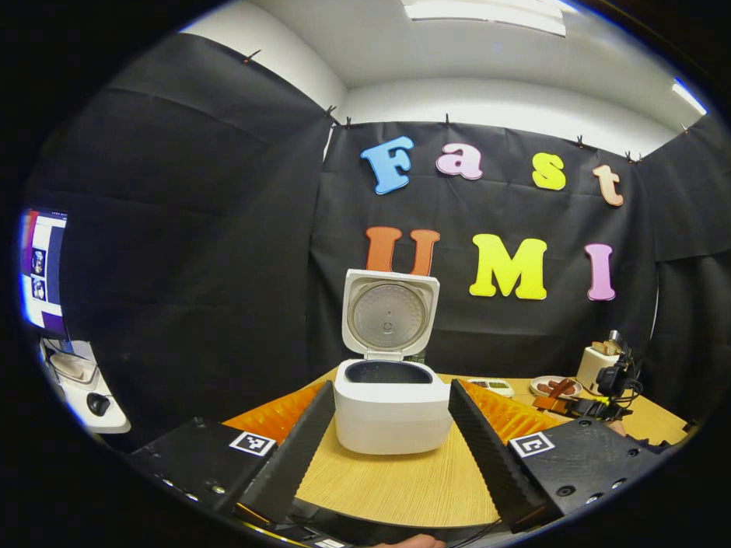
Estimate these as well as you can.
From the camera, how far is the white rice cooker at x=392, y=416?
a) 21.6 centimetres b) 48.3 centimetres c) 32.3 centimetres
c
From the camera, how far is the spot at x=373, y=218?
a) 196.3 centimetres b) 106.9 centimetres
b
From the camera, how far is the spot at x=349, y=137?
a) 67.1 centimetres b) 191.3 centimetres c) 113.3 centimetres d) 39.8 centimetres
c
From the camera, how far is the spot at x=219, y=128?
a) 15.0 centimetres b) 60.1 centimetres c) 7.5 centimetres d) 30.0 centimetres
b
